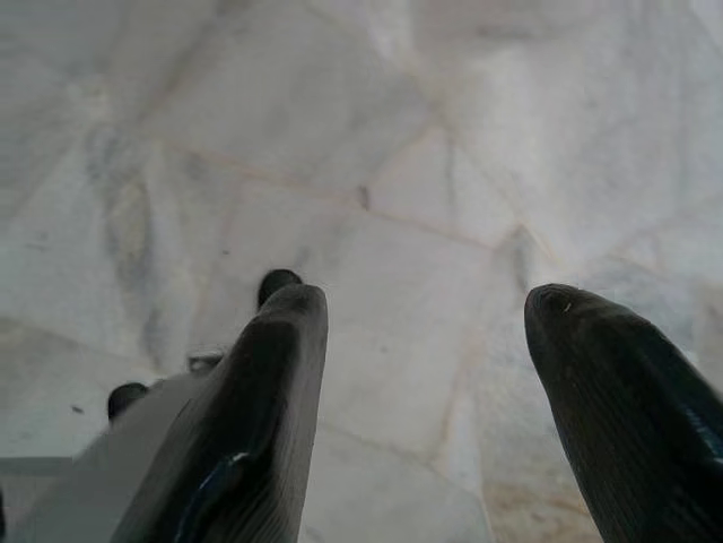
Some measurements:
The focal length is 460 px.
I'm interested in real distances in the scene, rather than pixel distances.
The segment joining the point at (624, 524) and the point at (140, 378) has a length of 69.9 centimetres.
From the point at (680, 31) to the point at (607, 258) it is 37.6 centimetres.
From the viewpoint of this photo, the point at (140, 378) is 65.5 centimetres away.
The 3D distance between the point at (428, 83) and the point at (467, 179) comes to 15.7 centimetres.
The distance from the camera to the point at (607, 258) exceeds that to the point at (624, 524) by 62.9 centimetres.
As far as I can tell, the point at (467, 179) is 68.8 centimetres from the camera.
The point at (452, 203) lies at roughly 68.5 centimetres from the camera.
